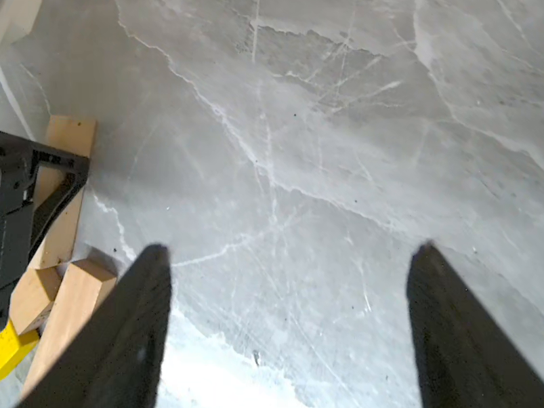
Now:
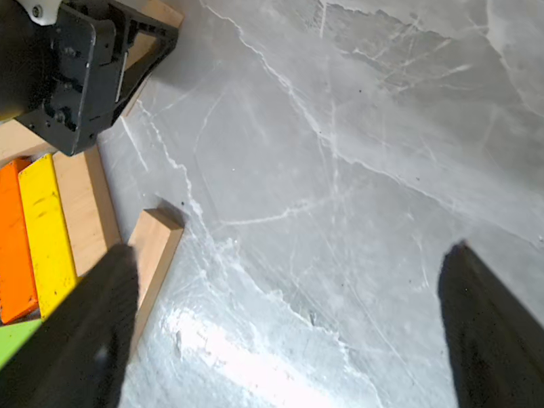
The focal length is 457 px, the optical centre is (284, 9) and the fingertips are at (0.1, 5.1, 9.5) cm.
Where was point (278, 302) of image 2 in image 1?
[220, 345]
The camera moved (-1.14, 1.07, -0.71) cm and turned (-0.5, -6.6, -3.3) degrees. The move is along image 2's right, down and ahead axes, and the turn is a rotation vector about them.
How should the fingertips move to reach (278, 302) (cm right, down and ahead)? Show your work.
In image 1: (220, 345)
Lens distortion: small
Corrected for the turn = (220, 345) rotated by (0.5, 6.6, 3.3) degrees = (255, 332)
Disparity in y = 332 − 302 = 30 px
Pixels from centre = 332 − 9 = 323 px
Depth = (focal length × move down − pixels from centre × move ahead) / disparity = (457 × 1.07 − 323 × (-0.71)) / 30 = (488.99 − (-229.33)) / 30 = 718.32 / 30 = 23.9 cm
Right of the camera ≈ -0.3 cm
Down from the camera ≈ 14.3 cm
From the fingertips = (right, down, depth) − fingertips = (-0.3, 14.3, 23.9) − (0.1, 5.1, 9.5) = (-0.4, 9.2, 14.4) cm
Is that point where the fingertips would close? no
